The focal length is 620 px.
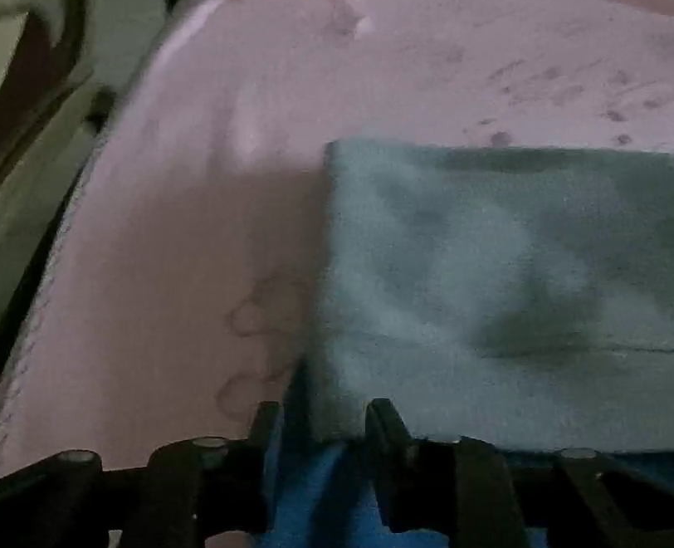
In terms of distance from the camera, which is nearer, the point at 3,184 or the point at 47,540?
the point at 47,540

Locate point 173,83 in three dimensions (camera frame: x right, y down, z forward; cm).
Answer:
(-10.1, -11.7, 35.6)

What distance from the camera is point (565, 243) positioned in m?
0.24

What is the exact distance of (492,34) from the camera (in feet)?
1.35

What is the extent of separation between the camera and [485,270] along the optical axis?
229 millimetres

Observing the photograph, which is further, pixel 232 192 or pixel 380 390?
pixel 232 192

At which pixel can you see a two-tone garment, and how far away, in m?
(613,281), 0.224 m

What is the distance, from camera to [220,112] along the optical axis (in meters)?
0.34

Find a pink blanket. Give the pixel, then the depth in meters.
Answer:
[240,114], 0.334 meters

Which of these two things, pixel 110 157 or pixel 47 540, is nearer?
pixel 47 540

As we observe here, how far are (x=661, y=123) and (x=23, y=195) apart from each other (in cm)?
38.3

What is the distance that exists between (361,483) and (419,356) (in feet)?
0.16

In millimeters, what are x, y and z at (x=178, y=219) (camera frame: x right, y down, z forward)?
(-74, -25, 279)

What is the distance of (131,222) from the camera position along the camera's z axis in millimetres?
277

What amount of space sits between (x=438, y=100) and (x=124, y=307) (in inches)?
8.56

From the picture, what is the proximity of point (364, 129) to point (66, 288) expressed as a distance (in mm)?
176

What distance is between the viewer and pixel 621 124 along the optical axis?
34.8 cm

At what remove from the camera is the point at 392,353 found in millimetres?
204

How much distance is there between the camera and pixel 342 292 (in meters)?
0.21
